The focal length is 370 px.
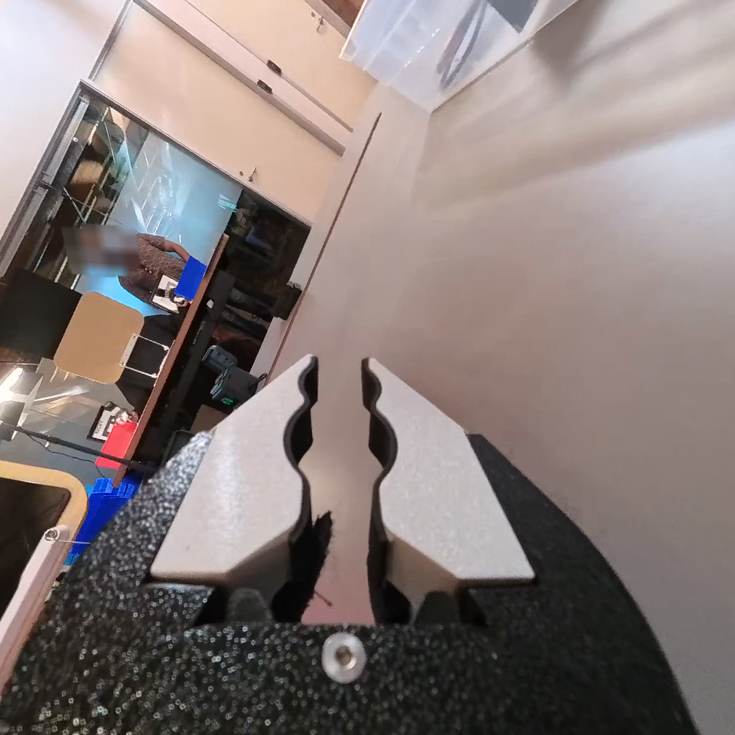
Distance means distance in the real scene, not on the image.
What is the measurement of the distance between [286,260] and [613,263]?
434.8 cm

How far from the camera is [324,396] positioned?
336 mm

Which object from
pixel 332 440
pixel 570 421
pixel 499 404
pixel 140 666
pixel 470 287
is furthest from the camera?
pixel 332 440

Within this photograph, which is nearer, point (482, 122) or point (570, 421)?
point (570, 421)

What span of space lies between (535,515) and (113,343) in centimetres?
180.1

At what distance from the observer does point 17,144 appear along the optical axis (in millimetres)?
3024

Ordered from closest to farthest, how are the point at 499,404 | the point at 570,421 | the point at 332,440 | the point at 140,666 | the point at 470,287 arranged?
the point at 140,666 < the point at 570,421 < the point at 499,404 < the point at 470,287 < the point at 332,440

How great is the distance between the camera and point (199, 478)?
0.077m

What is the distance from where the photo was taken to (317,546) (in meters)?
0.236

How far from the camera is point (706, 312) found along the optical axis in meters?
0.117

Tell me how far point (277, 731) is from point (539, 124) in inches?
11.28

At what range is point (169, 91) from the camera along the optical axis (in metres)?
3.613

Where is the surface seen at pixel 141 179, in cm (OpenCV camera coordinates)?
(-214.4, -175.7, 353.0)

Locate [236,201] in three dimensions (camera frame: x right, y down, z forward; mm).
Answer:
(-1374, -1694, 3935)

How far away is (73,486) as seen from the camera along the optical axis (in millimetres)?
411

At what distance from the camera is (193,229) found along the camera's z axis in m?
3.732

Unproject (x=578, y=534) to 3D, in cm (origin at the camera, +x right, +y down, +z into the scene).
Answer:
(3.9, 3.2, 7.1)

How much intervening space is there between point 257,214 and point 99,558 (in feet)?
14.636

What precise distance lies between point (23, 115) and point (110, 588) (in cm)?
459.5

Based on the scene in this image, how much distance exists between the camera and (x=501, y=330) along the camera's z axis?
0.184 metres

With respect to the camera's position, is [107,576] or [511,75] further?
[511,75]

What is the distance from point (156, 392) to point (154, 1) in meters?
4.069

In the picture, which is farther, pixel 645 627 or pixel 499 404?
pixel 499 404
